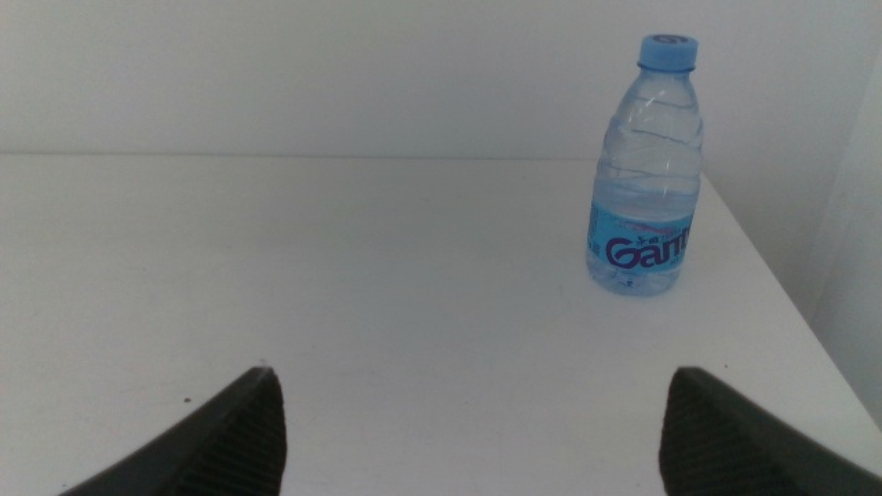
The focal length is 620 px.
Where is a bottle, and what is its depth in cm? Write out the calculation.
Pixel: (648, 179)
Opposite edges: (628, 294), (671, 35)
Span in pixels = sqrt((671 - 628)^2 + (294 - 35)^2) = 263 px
Physical span: about 16.6 cm
Depth = focal length * physical span / span in pixels = 620 * 16.6 / 263 = 39.1 cm
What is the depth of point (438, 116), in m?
0.61
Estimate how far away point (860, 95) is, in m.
0.58
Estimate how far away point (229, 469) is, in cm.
9.3
